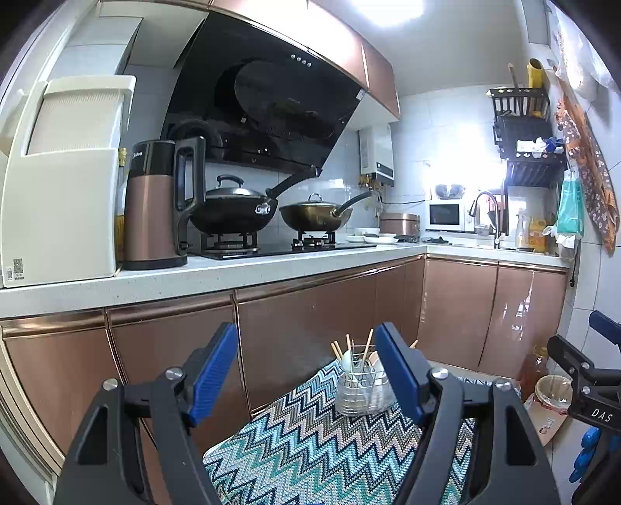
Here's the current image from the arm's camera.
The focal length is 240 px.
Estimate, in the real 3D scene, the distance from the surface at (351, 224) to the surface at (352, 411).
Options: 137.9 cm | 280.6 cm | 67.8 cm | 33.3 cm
137.9 cm

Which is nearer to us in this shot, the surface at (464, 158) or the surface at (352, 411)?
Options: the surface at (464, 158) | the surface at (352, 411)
the surface at (352, 411)

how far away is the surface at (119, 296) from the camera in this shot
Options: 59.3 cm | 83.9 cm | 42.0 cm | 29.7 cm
29.7 cm

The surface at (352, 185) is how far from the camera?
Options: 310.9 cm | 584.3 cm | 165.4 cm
165.4 cm

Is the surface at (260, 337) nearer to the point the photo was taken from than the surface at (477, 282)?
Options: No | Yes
Yes

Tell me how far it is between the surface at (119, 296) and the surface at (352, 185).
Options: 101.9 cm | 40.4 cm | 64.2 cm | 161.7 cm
161.7 cm

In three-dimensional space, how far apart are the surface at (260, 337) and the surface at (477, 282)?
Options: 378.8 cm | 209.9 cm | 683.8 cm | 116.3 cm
116.3 cm

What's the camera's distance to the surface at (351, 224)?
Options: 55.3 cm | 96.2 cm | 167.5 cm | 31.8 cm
167.5 cm

